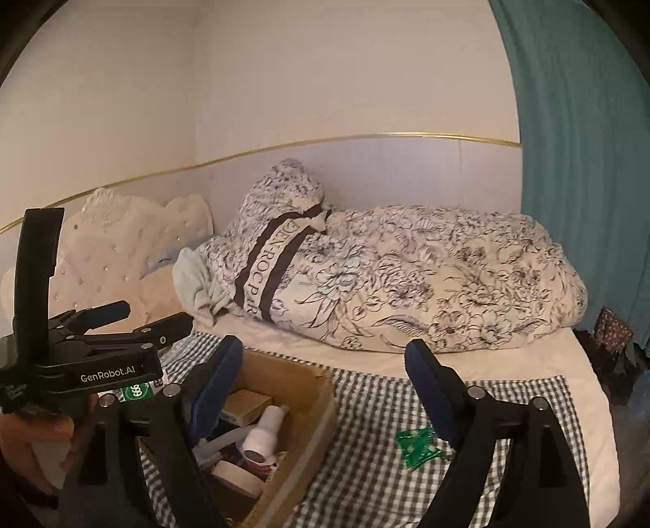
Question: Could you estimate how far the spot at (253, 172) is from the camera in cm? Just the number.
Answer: 142.8

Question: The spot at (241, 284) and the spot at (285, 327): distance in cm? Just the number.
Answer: 16.9

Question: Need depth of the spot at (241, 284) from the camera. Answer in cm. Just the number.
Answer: 66.6

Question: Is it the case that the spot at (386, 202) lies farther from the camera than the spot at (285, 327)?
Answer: yes

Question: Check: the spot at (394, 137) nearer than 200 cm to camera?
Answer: yes

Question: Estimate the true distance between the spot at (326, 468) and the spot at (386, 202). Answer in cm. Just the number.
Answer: 114.6

